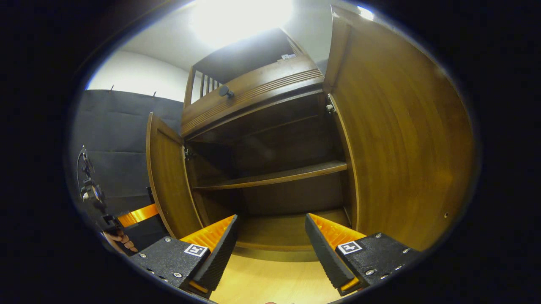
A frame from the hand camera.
Prompt: I need the actual distance from the spot at pixel <333, 245> to the spot at pixel <226, 224>, not the on-screen one.
A) 16.2 cm
B) 10.6 cm
Response: B

Prompt: I need the actual distance from the spot at pixel <211, 232> to the spot at pixel <173, 104>, not the on-screen one.
A) 76.7 cm
B) 328.0 cm
C) 158.6 cm
D) 37.1 cm
Response: C

Prompt: I need the actual distance from the spot at pixel <315, 229> to the spot at pixel <165, 119>, not the on-screen one.
A) 213.9 cm
B) 146.8 cm
Response: B

Prompt: Is distance camera to the spot at pixel <226, 224> smaller than 20 cm?
A) No
B) Yes
Response: B

Prompt: What is the distance between the camera and the spot at pixel <173, 104>?
A) 69.6 cm
B) 109.1 cm
Response: B

